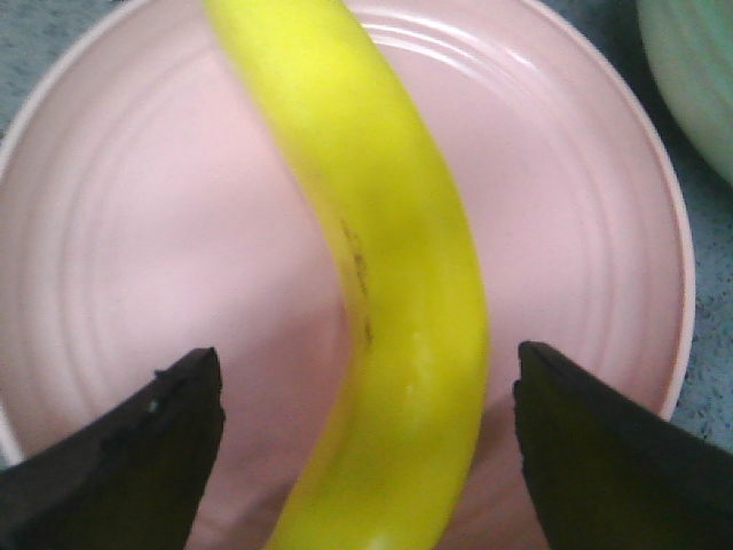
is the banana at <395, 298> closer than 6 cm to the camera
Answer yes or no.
No
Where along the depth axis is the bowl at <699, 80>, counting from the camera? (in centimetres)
It's roughly 15.9 cm from the lens.
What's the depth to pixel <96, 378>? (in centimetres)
15.3 cm or so.
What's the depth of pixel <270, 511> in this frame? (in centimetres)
It's about 16.0 cm away.
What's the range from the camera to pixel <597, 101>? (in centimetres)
18.4 cm or so.
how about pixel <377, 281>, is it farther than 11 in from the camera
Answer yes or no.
No
